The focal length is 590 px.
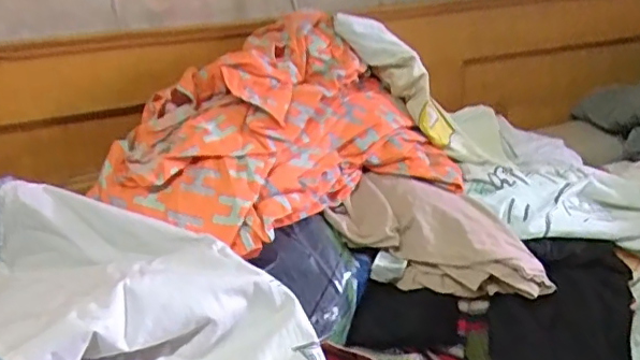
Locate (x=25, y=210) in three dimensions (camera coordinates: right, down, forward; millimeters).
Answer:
(-315, 32, 631)

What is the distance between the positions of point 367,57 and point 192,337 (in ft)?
1.58

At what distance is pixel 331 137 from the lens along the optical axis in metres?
0.72

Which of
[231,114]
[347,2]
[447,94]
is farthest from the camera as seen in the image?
[447,94]

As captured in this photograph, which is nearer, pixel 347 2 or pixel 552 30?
pixel 347 2

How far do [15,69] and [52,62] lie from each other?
0.05m

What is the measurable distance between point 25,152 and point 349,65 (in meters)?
0.48

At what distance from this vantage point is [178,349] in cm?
50.3

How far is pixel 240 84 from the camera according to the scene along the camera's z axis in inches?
25.92

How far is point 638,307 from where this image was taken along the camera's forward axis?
0.74 m

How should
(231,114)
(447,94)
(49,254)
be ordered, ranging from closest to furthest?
(49,254), (231,114), (447,94)

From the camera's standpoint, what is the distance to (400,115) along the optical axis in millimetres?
815

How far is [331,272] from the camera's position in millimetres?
670

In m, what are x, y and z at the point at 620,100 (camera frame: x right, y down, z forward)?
(0.514, -0.136, 1.023)

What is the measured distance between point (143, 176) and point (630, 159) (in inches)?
30.31

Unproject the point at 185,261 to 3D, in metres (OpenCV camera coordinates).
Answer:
(-0.123, 0.074, 0.539)

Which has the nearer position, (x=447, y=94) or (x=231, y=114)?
(x=231, y=114)

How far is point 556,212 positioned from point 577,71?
22.31 inches

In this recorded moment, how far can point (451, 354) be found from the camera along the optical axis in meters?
0.69

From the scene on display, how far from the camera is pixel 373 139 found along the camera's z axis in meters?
0.76

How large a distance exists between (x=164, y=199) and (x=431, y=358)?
34.7 cm

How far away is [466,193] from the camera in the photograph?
2.489 ft

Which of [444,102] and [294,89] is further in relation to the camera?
[444,102]
